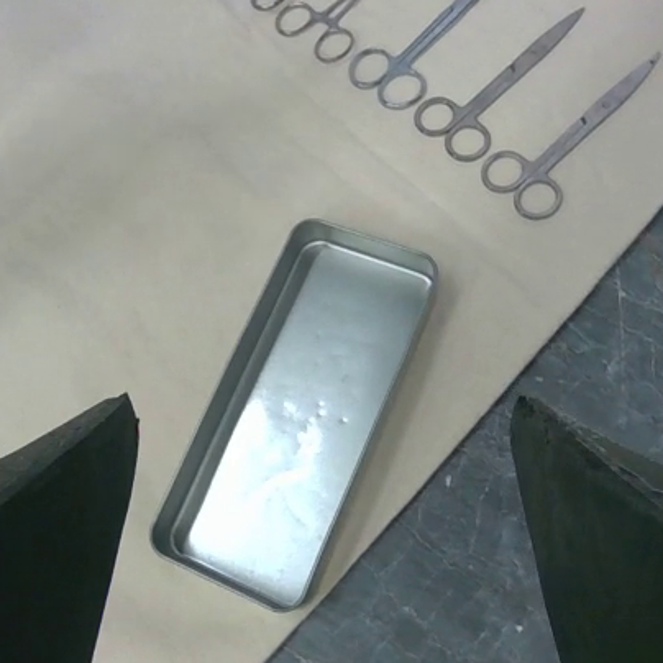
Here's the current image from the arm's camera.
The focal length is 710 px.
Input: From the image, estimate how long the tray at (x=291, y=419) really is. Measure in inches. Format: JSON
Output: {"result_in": 8.2}
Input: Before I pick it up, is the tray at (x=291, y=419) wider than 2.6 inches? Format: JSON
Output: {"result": true}
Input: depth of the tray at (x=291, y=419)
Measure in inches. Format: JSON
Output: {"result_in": 15.6}
